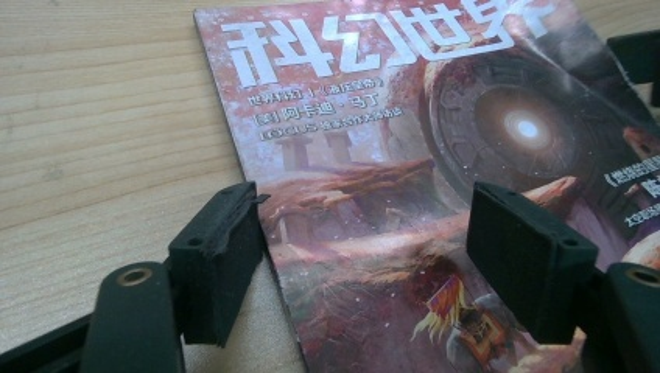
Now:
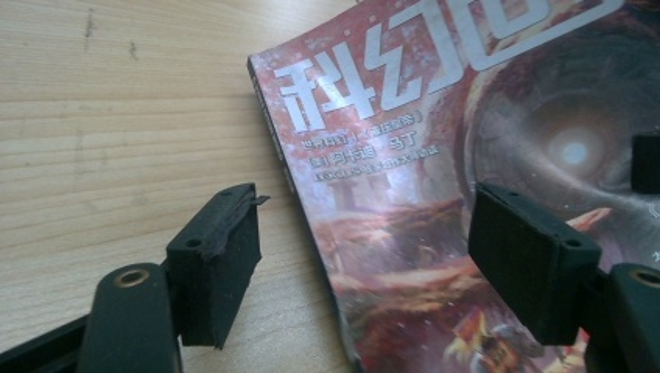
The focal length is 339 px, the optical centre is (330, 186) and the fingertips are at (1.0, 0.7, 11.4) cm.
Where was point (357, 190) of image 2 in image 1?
[311, 147]
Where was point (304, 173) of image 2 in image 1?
[248, 132]
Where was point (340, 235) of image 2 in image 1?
[286, 199]
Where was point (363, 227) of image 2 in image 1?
[317, 188]
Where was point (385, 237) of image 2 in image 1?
[343, 198]
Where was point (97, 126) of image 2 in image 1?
[3, 88]
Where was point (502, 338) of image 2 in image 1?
[485, 309]
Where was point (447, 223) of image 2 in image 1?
[417, 183]
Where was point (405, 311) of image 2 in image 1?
[364, 283]
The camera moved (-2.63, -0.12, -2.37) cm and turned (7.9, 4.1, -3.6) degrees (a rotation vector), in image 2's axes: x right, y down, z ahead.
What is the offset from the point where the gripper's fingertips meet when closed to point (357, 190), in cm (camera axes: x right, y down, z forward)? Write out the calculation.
Same point in image 1: (311, 147)
Lens distortion: small
Corrected for the turn = (311, 147) rotated by (-7.9, -4.1, 3.6) degrees = (288, 192)
Disparity in x = 288 - 357 = -69 px
Pixels from centre = 288 - 330 = -42 px
Depth = (focal length * move right - pixels from centre * move ahead) / disparity = (339 * (-2.63) - (-42) * (-2.37)) / (-69) = (-891.57 - 99.54) / (-69) = -991.11 / (-69) = 14.4 cm
Right of the camera = (x - centre x) * depth / focal length = (357 - 330) * 14.4 / 339 = 1.1 cm
Down from the camera = (y - centre y) * depth / focal length = (190 - 186) * 14.4 / 339 = 0.2 cm
Offset = (right, down, depth) - fingertips = (1.1, 0.2, 14.4) - (1.0, 0.7, 11.4) = (0.1, -0.5, 3.0) cm
If I closed now, would that point be between the fingertips? no
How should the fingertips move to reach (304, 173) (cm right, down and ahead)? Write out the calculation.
Same point in image 1: (248, 132)
Lens distortion: small
Corrected for the turn = (248, 132) rotated by (-7.9, -4.1, 3.6) degrees = (225, 173)
Disparity in x = 225 - 304 = -79 px
Pixels from centre = 225 - 330 = -105 px
Depth = (focal length * move right - pixels from centre * move ahead) / disparity = (339 * (-2.63) - (-105) * (-2.37)) / (-79) = (-891.57 - 248.85) / (-79) = -1140.42 / (-79) = 14.4 cm
Right of the camera = (x - centre x) * depth / focal length = (304 - 330) * 14.4 / 339 = -1.1 cm
Down from the camera = (y - centre y) * depth / focal length = (173 - 186) * 14.4 / 339 = -0.6 cm
Offset = (right, down, depth) - fingertips = (-1.1, -0.6, 14.4) - (1.0, 0.7, 11.4) = (-2.1, -1.3, 3.0) cm
If I closed now, would that point be between the fingertips? no
